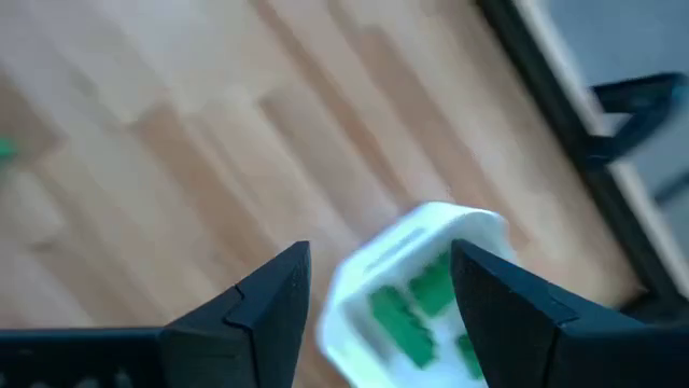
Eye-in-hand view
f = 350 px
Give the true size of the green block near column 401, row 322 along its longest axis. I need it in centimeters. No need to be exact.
My estimate is 7 cm.

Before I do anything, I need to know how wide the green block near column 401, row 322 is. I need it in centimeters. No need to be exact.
Approximately 3 cm.

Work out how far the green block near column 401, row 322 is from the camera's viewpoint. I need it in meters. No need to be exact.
0.28 m.

